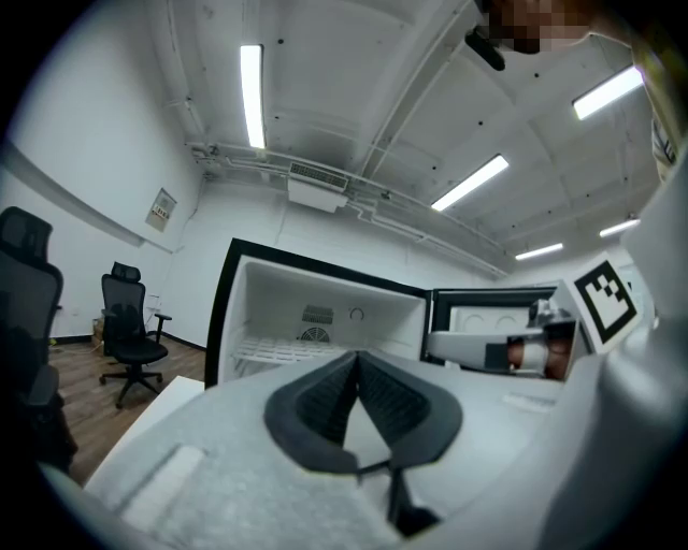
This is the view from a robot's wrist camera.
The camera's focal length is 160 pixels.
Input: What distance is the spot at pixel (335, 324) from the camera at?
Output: 46.9 cm.
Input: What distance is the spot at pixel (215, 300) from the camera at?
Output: 19.1 cm.
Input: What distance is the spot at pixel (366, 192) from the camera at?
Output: 271.3 cm.
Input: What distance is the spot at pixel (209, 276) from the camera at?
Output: 223.1 cm.
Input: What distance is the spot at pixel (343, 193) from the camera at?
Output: 252.7 cm.
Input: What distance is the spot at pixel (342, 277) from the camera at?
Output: 28.3 cm.
